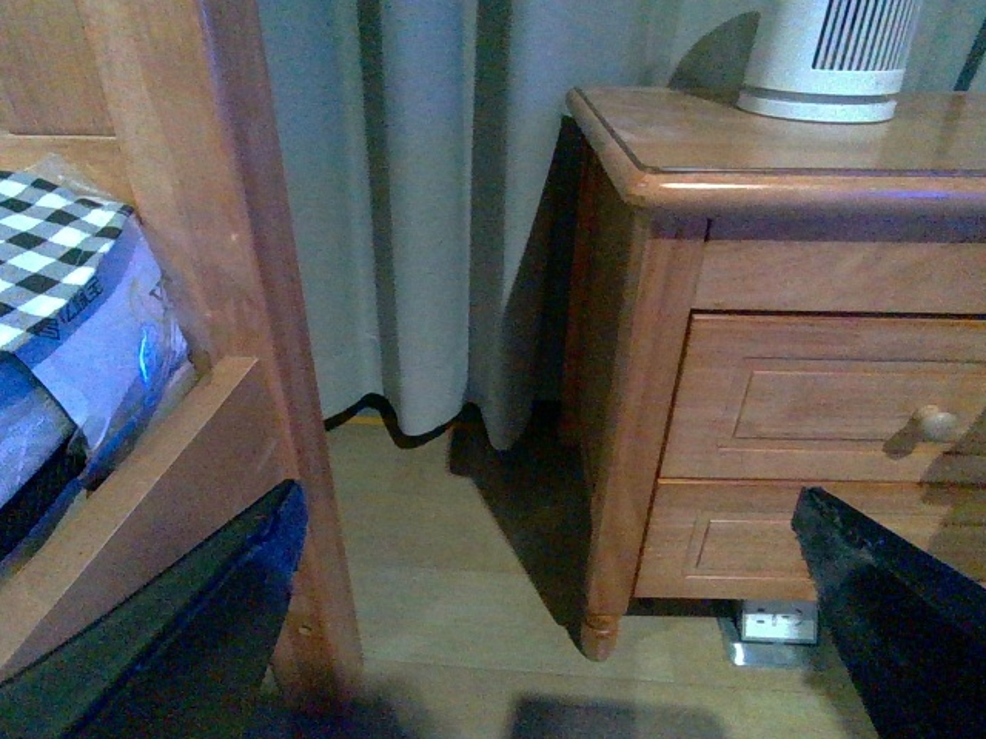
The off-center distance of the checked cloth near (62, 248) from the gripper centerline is 20 cm left.
